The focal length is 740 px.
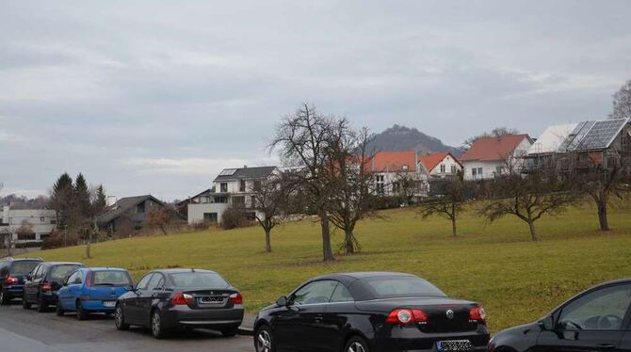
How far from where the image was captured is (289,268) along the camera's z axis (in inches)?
1372

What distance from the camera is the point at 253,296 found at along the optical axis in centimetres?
2394

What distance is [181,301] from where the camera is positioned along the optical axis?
15.2 meters

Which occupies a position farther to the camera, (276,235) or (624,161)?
(276,235)

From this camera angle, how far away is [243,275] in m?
32.5

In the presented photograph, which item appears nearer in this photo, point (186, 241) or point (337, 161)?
point (337, 161)

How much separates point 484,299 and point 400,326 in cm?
895

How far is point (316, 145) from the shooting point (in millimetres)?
37750

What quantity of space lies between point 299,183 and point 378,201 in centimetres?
678

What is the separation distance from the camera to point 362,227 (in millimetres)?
74875

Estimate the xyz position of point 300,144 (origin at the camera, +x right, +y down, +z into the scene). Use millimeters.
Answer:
(-739, -1598, 37562)

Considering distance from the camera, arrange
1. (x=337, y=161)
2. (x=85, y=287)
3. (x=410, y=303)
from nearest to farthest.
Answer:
(x=410, y=303), (x=85, y=287), (x=337, y=161)

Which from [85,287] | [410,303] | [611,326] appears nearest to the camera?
[611,326]

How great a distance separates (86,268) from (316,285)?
40.8 ft

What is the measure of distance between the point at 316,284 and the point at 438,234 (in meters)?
47.7

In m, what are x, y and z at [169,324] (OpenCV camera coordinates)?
(-3.00, 3.05, 15.27)

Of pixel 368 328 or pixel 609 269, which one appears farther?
pixel 609 269

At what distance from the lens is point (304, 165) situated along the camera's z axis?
127ft

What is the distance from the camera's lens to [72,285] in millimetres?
21547

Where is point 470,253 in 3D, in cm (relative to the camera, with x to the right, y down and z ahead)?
(730, 366, 3494)

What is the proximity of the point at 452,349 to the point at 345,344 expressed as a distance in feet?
4.88

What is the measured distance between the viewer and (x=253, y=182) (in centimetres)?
6291

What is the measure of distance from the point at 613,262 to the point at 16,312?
1985 cm
